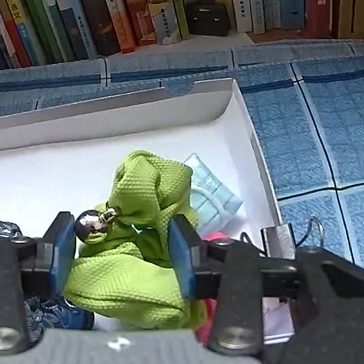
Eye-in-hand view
(1) What's the straight distance from the green fabric pouch seen at x=147, y=208 over to the point at x=286, y=87?
Solution: ~7.9 in
(2) Tell me which of the point at x=286, y=87 and the green fabric pouch seen at x=147, y=208 is more distant from the lens.
Solution: Probably the point at x=286, y=87.
(3) How much more distant from the viewpoint is the point at x=240, y=127 than the point at x=18, y=281?
Solution: The gap is 6.7 in.
(4) How much distance lies between the point at x=299, y=197 and the point at x=18, y=281, point to point?
Solution: Around 7.4 in, point to point.
(5) Say how far the point at x=299, y=223 is from the point at x=240, y=127.
Solution: I'd say 2.7 in.
(6) Can you tell how far the point at x=299, y=223 is from the camera?
Solution: Maybe 8.8 in.
(7) Depth comparison between the point at x=303, y=289 and the point at x=133, y=178: which is farther?
Solution: The point at x=133, y=178, it's more distant.
